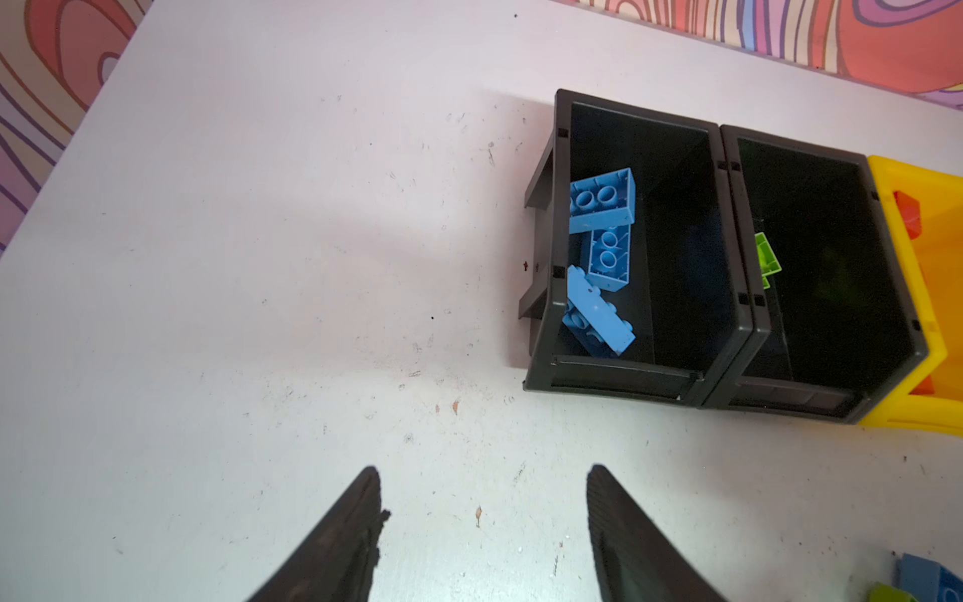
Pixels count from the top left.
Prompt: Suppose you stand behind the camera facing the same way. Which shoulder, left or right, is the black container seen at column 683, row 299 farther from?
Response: left

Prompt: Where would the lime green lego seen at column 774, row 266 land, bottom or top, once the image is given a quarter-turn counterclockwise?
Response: top

